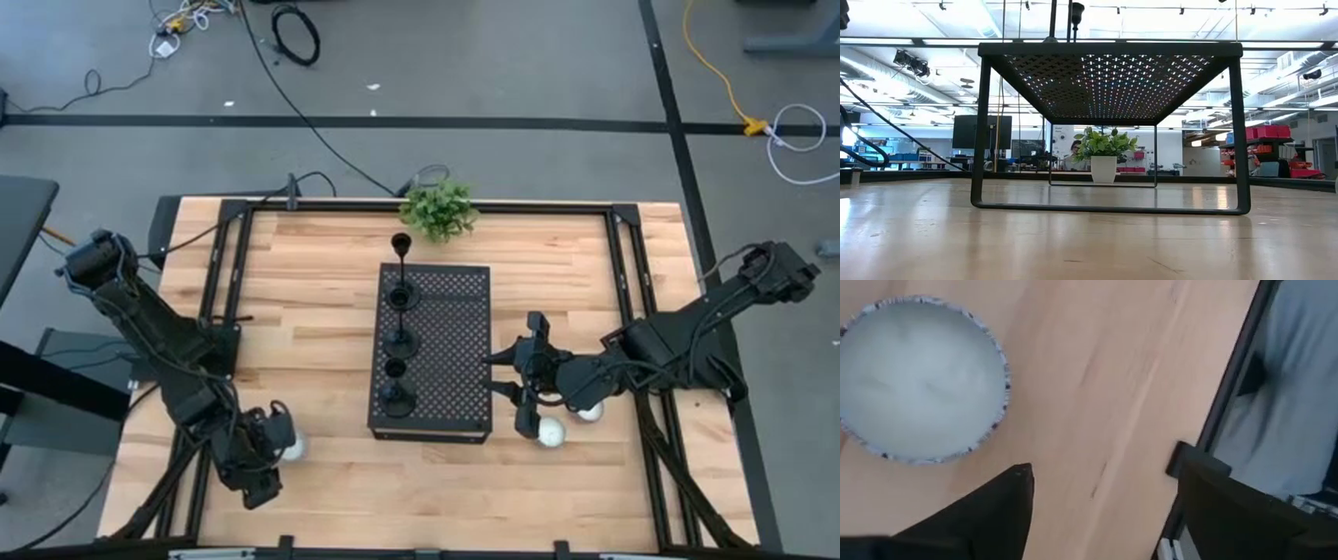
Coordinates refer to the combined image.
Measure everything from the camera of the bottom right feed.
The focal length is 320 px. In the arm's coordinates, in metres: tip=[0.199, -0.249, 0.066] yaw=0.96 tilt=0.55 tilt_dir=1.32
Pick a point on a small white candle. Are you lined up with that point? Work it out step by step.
Small white candle: at (915, 378)
Spot straight below the gripper: (1032, 437)
Gap right in the image: about -0.056 m
Gap up in the image: about 0.033 m
Image right, in the arm's axes = (cos(yaw), sin(yaw)) = (cos(0.96), sin(0.96)) = (0.574, 0.819)
Image up, in the arm's axes = (-sin(yaw), cos(yaw)) = (-0.819, 0.574)
Move = gap right * image right + gap up * image up = -0.056 * (0.574, 0.819) + 0.033 * (-0.819, 0.574) = (-0.059, -0.027) m
Target = tip + move = (0.199, -0.249) + (-0.059, -0.027) = (0.140, -0.276) m
Distance to move = sqrt((-0.059)^2 + (-0.027)^2) = 0.065 m
Lined up (within 0.02 m)? 0.065 >= 0.02, so no
